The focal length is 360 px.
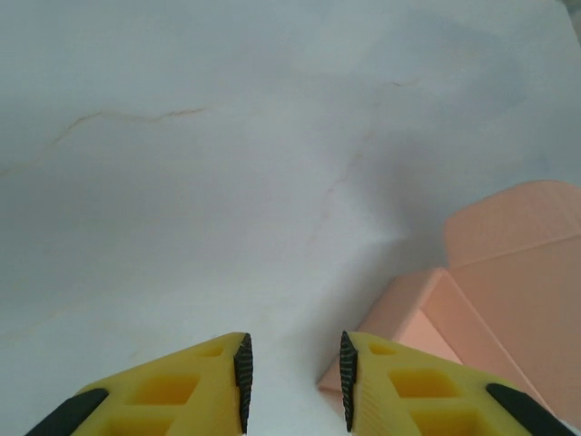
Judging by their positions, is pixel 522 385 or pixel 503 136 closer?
pixel 522 385

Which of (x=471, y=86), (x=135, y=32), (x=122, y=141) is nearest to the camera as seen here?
(x=122, y=141)

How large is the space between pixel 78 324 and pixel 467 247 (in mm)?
218

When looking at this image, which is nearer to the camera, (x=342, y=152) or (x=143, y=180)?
(x=143, y=180)

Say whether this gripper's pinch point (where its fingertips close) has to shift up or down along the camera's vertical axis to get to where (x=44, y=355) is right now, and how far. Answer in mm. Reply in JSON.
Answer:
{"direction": "down", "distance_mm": 27}

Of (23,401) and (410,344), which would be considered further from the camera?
(410,344)

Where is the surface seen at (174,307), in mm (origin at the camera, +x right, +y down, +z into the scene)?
(-62, 48, 190)

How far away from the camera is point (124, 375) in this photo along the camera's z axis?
0.224ft

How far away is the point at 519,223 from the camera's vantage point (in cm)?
19.1

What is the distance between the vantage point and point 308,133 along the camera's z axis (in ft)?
0.864

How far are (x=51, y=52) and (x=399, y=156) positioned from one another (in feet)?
0.828

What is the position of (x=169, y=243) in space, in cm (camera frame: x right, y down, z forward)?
(-6.7, 1.5, 19.7)

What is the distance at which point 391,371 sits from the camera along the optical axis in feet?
0.227

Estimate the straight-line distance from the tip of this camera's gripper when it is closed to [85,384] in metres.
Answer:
0.126

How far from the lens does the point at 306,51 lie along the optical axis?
28.4cm

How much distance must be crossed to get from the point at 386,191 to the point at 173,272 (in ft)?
0.572

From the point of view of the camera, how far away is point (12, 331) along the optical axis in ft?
0.513

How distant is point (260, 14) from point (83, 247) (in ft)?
0.696

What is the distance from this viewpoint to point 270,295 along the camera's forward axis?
217 millimetres

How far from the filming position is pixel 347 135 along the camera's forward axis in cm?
28.1

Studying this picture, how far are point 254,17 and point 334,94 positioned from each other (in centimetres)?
8.4

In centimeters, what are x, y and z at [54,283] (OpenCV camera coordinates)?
(-11.2, 3.1, 16.8)

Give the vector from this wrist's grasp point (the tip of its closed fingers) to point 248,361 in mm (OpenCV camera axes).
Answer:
(-13, 3, 0)

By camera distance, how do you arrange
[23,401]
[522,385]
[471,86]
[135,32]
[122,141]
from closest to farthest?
[23,401] → [122,141] → [135,32] → [522,385] → [471,86]

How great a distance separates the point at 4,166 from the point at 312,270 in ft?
0.577

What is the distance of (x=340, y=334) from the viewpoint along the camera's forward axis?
9.12 inches

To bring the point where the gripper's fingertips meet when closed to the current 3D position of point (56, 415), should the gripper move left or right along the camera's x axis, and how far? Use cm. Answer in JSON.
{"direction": "left", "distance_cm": 3.9}
